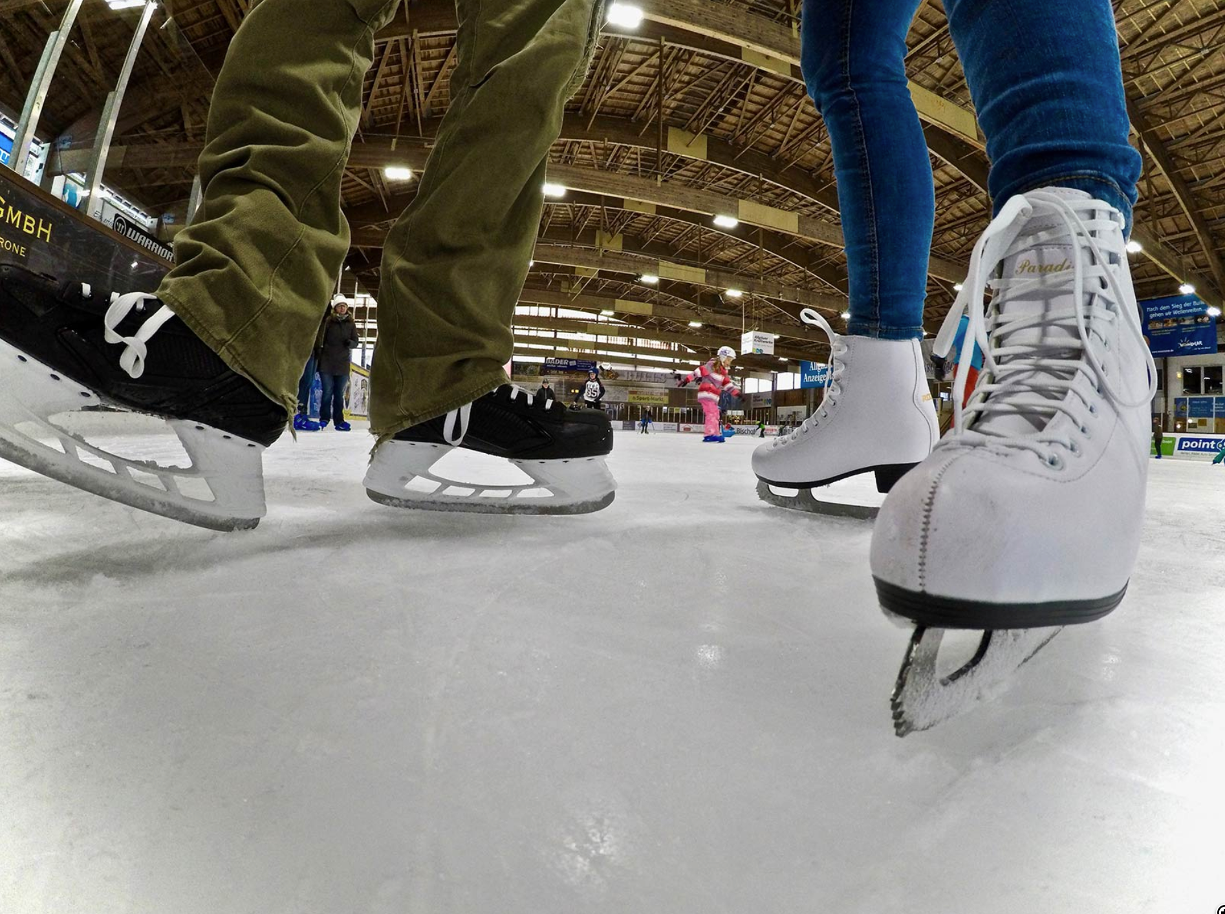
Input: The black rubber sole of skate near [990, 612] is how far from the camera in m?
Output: 0.321 m.
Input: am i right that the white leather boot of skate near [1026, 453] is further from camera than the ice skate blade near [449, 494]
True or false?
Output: False.
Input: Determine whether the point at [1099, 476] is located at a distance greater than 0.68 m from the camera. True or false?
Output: False.
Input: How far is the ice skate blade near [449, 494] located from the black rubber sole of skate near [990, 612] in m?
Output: 0.546 m.
